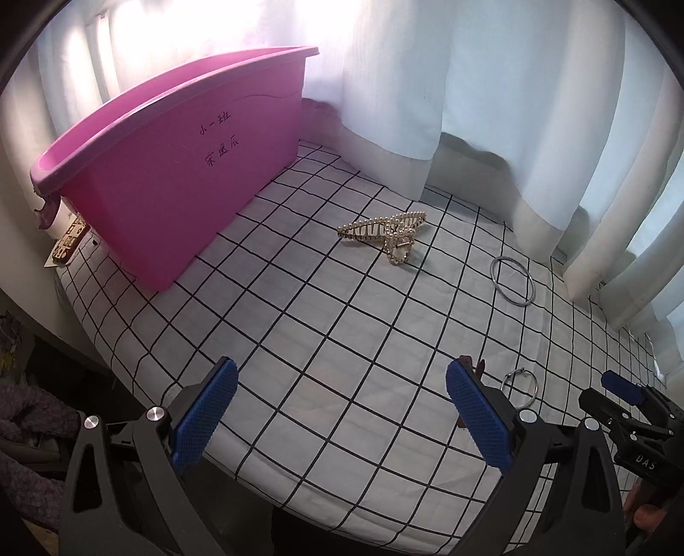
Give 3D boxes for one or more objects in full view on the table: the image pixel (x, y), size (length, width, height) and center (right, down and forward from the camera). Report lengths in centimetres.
brown hair clip: [396, 232]; [11.3, 5.7, 3.5]; [5.7, -5.1, 28.5] cm

